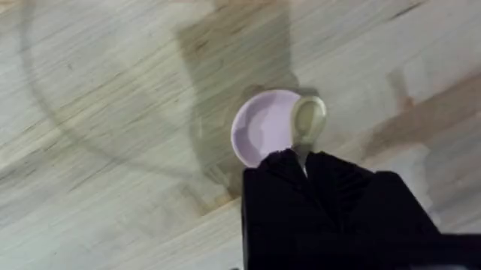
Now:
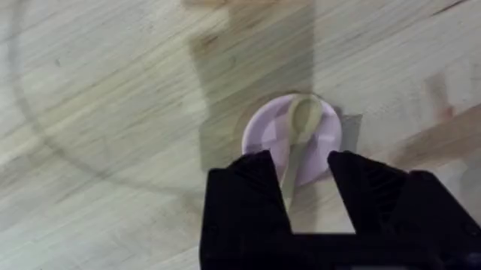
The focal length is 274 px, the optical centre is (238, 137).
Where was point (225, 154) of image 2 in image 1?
[216, 144]
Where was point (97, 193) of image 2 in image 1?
[105, 181]
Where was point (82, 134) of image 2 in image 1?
[91, 129]
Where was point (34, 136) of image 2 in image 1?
[51, 130]
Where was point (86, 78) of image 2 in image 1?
[94, 80]
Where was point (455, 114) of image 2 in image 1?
[414, 104]
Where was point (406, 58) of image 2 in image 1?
[369, 57]
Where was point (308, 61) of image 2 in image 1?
[285, 61]
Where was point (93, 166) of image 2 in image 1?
[101, 157]
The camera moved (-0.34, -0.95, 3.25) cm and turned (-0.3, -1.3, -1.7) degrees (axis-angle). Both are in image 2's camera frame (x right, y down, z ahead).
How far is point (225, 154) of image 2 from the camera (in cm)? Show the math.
Match in image 1: (216, 144)
Lens distortion: small
Corrected for the turn = (216, 144) rotated by (0.3, 1.3, 1.7) degrees = (222, 142)
Shift in y = 142 - 154 = -12 px
Pixels from centre = 142 - 137 = 5 px
Depth = (focal length × move down - pixels from centre × move ahead) / shift = (274 × (-0.95) - 5 × 3.25) / (-12) = (-260.3 - 16.25) / (-12) = -276.55 / (-12) = 23.0 cm
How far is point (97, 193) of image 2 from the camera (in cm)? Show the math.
Match in image 1: (105, 181)
Lens distortion: small
Corrected for the turn = (105, 181) rotated by (0.3, 1.3, 1.7) degrees = (111, 175)
Shift in y = 175 - 193 = -18 px
Pixels from centre = 175 - 137 = 38 px
Depth = (focal length × move down - pixels from centre × move ahead) / shift = (274 × (-0.95) - 38 × 3.25) / (-18) = (-260.3 - 123.5) / (-18) = -383.8 / (-18) = 21.3 cm
